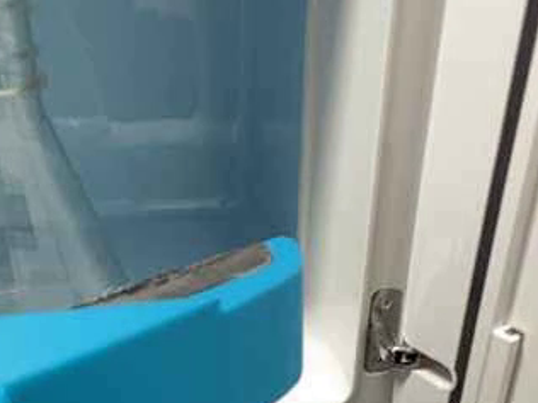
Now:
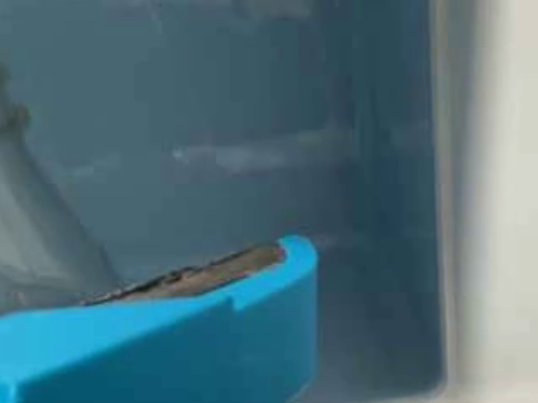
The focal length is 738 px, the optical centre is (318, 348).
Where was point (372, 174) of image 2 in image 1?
[258, 149]
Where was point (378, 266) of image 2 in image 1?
[258, 214]
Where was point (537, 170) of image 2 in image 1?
[362, 151]
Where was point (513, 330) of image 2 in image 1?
[344, 248]
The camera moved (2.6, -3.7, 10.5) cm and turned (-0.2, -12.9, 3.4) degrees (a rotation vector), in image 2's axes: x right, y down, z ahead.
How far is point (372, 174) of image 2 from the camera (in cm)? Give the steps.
In image 1: (258, 149)
Lens distortion: small
With the camera's turn undone = (258, 149) rotated by (0.2, 12.9, -3.4) degrees = (413, 144)
Parallax in x = 413 − 372 = 41 px
Pixels from centre = 413 − 318 = 95 px
Depth = (focal length × move right − pixels from centre × move ahead) ÷ parallax = (738 × 2.6 − 95 × 10.5) ÷ 41 = (1918.8 − 997.5) ÷ 41 = 921.3 ÷ 41 = 22.5 cm
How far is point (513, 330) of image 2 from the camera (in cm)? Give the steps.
In image 1: (344, 248)
Lens distortion: small
With the camera's turn undone = (344, 248) rotated by (0.2, 12.9, -3.4) degrees = (508, 236)
Parallax in y = 236 − 330 = -94 px
Pixels from centre = 236 − 348 = -112 px
Depth = (focal length × move down − pixels from centre × move ahead) ÷ parallax = (738 × (-3.7) − (-112) × 10.5) ÷ (-94) = (-2730.6 − (-1176)) ÷ (-94) = -1554.6 ÷ (-94) = 16.5 cm
